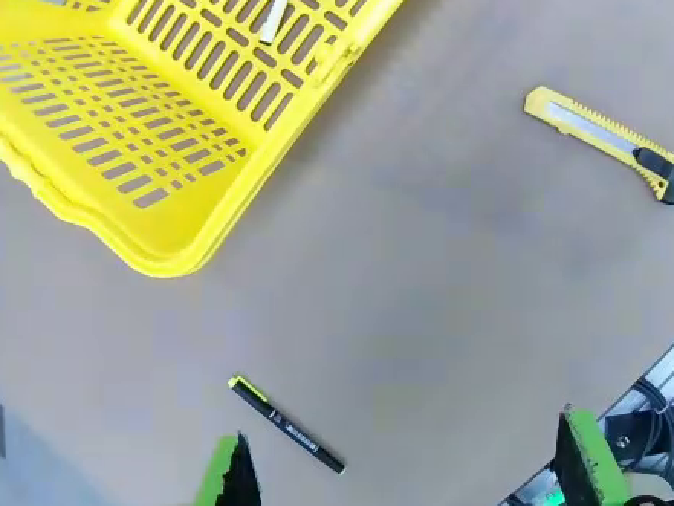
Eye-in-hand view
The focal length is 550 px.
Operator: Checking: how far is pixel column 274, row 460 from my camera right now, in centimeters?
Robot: That's 49.9 centimeters.
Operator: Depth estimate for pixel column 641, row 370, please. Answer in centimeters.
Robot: Around 41.1 centimeters.
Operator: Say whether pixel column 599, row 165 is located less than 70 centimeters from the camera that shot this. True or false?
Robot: true
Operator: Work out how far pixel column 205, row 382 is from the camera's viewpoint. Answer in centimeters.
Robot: Maybe 48.9 centimeters.
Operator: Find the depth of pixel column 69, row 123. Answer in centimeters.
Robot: It's 29.0 centimeters away.
